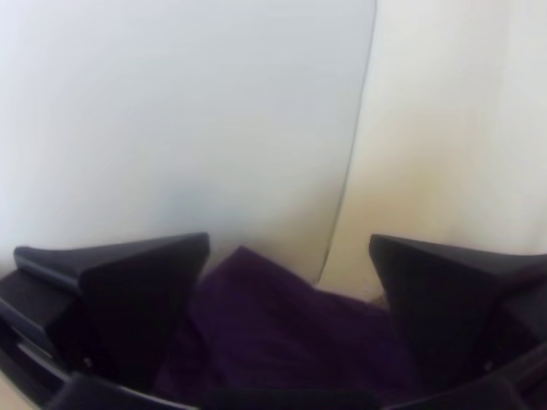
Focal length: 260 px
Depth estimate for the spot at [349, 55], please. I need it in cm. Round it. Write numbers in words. forty-four centimetres
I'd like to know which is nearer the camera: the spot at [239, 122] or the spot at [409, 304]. the spot at [409, 304]
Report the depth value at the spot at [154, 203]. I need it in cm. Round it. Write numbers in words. forty-four centimetres
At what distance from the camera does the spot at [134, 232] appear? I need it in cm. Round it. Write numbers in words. forty-five centimetres
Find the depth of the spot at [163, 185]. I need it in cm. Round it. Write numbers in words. forty-three centimetres
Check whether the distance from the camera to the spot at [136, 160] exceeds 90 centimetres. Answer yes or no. no
